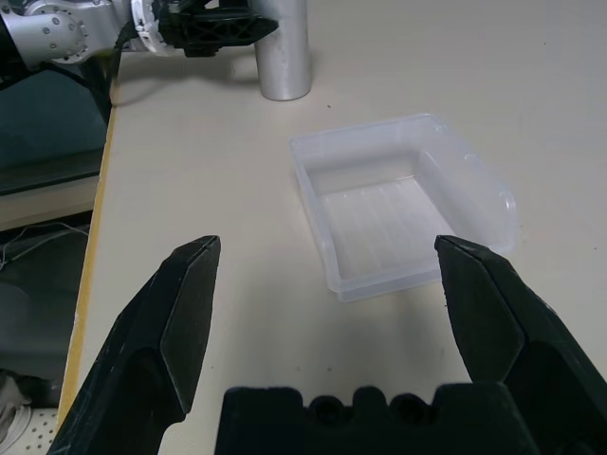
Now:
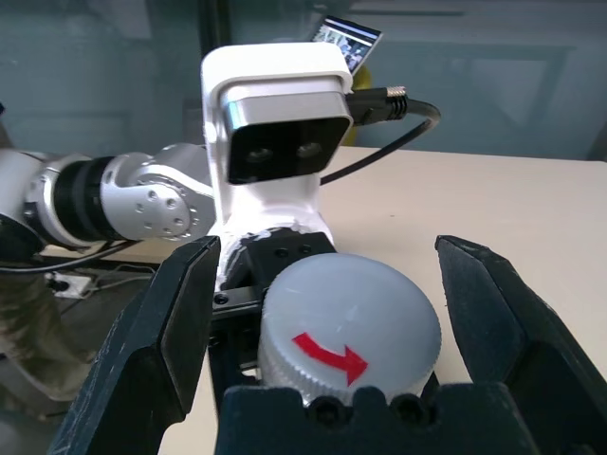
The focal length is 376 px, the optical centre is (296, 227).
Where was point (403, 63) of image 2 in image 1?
out of view
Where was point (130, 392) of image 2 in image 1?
on the gripper
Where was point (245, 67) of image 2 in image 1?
out of view
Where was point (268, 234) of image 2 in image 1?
out of view
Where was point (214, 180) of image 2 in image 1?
out of view
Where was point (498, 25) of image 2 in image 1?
out of view
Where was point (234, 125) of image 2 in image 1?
out of view
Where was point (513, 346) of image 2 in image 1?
on the gripper
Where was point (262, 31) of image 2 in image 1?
out of view
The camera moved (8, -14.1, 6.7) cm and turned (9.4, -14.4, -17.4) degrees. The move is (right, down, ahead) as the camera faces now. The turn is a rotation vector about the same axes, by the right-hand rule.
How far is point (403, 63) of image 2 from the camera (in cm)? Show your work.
Same point in image 1: out of view, so can't triangulate
Estimated depth ≈ 115.3 cm
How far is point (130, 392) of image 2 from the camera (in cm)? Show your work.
Same point in image 1: it moves with the camera, so can't triangulate
Estimated depth ≈ 7.1 cm
